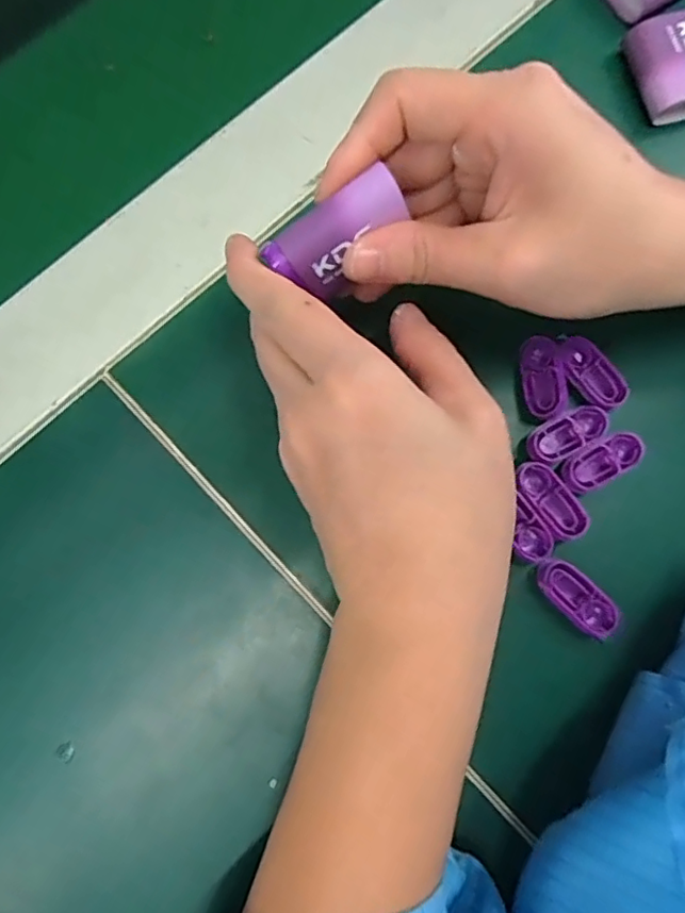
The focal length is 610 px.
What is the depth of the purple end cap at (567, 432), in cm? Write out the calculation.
Edges: (527, 456), (605, 411)
Physical size: about 3.6 cm
Apparent size = sqrt((605 - 527)^2 + (456 - 411)^2) = 90 px
Distance from the camera = focal length * physical size / apparent size = 610 * 3.6 / 90 = 24.4 cm
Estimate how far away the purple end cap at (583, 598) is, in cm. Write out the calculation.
Edges: (538, 563), (613, 632)
Physical size: about 3.9 cm
Apparent size = sqrt((613 - 538)^2 + (632 - 563)^2) = 102 px
Distance from the camera = focal length * physical size / apparent size = 610 * 3.9 / 102 = 23.3 cm
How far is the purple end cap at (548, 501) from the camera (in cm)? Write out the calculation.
Edges: (521, 463), (580, 536)
Physical size: about 3.7 cm
Apparent size = sqrt((580 - 521)^2 + (536 - 463)^2) = 94 px
Distance from the camera = focal length * physical size / apparent size = 610 * 3.7 / 94 = 24.0 cm
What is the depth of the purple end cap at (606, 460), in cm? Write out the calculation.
Edges: (563, 482), (641, 439)
Physical size: about 3.5 cm
Apparent size = sqrt((641 - 563)^2 + (482 - 439)^2) = 89 px
Distance from the camera = focal length * physical size / apparent size = 610 * 3.5 / 89 = 24.0 cm
